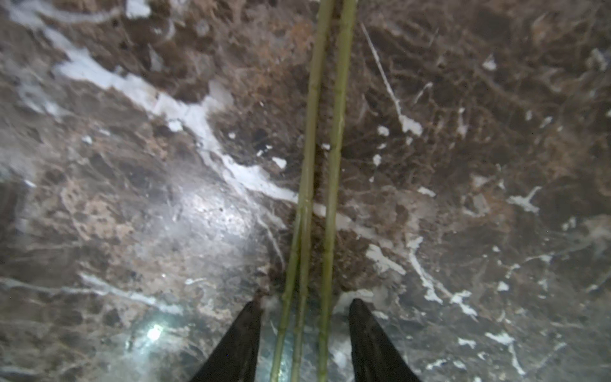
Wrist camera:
I'd like to know the distance between point [543, 192] and the stems located at [334, 165]. (in mm) A rough figure will do. Answer in a sentence. Answer: The straight-line distance between point [543, 192] and the stems located at [334, 165] is 86 mm.
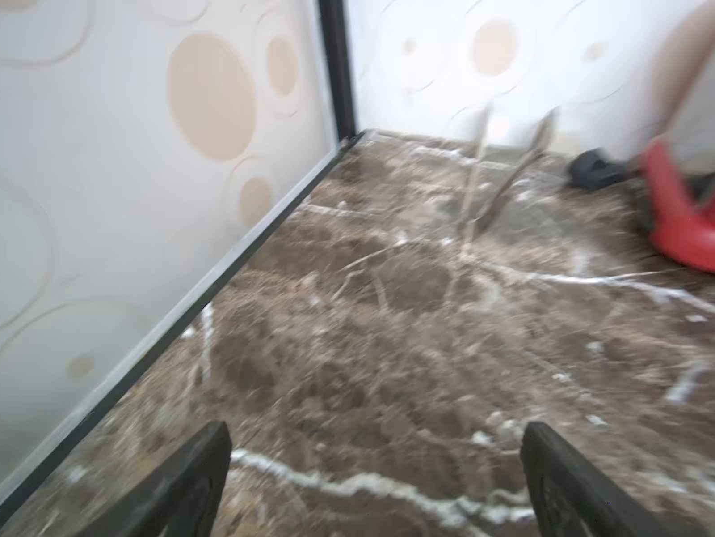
I'd like to know the distance between point [606, 120] and the brown stone table located at [368, 326]. (in mm) A rough figure will do. Answer in a sentence. Answer: The straight-line distance between point [606, 120] and the brown stone table located at [368, 326] is 399 mm.
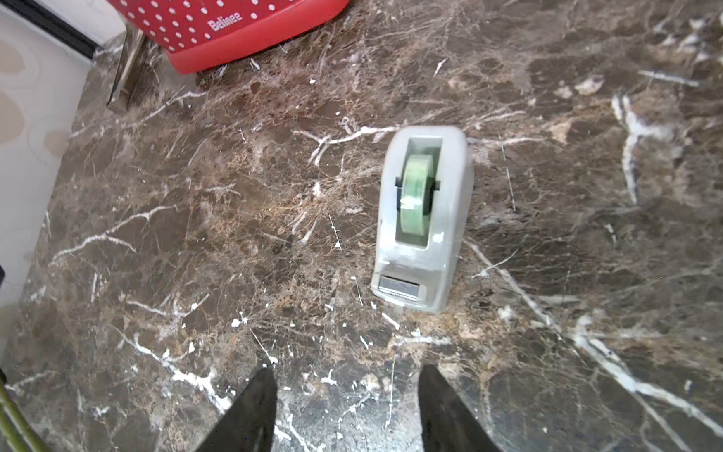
I'd like to know the distance between point [434, 40] and the grey tape dispenser located at [422, 217]. (in mm) A rough figure will do. Answer in a sentence. Answer: The straight-line distance between point [434, 40] and the grey tape dispenser located at [422, 217] is 179 mm.
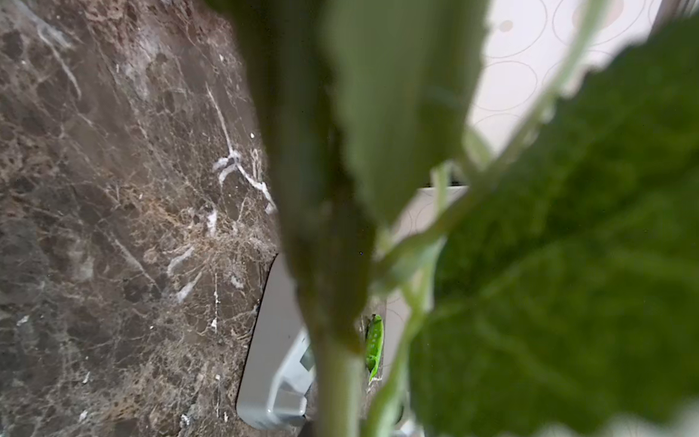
I'd like to know the distance between point [146, 402] and the stems located at [338, 416]. (in mm) A rough figure will do. Answer in a sentence. Answer: The straight-line distance between point [146, 402] and the stems located at [338, 416] is 163 mm.
